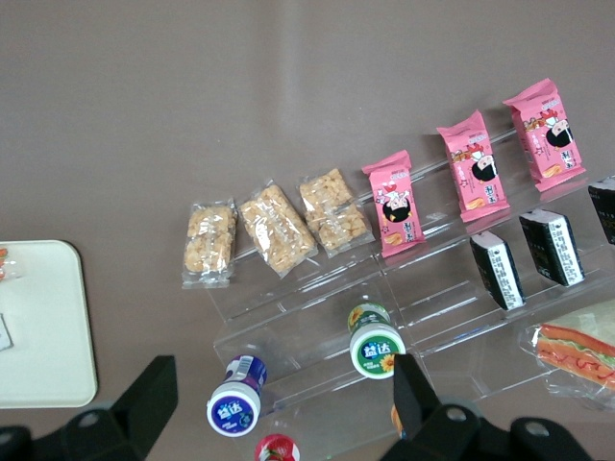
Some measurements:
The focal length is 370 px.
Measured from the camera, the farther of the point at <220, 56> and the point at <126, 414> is the point at <220, 56>.
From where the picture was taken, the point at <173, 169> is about fifty-two centimetres away.
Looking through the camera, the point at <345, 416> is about fifty-four centimetres away.
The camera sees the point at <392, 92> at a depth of forty-nine centimetres.
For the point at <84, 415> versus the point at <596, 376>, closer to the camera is the point at <84, 415>.
